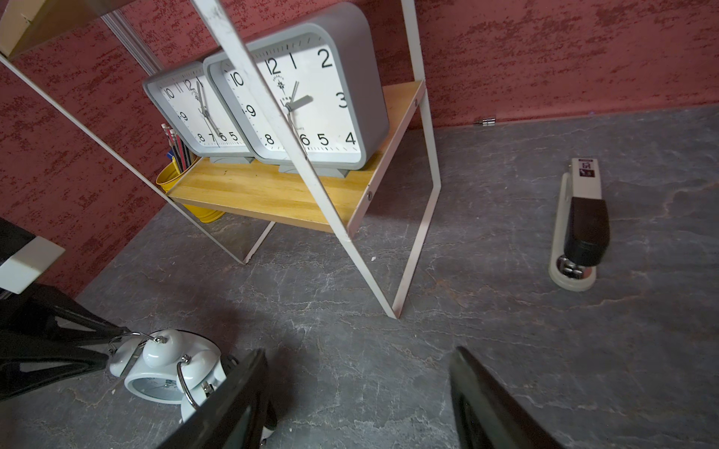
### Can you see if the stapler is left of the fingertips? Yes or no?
No

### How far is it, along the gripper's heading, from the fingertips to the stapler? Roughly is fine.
Roughly 129 millimetres.

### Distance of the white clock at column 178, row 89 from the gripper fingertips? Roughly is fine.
Something like 338 millimetres.

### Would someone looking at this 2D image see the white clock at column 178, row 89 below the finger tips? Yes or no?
No.

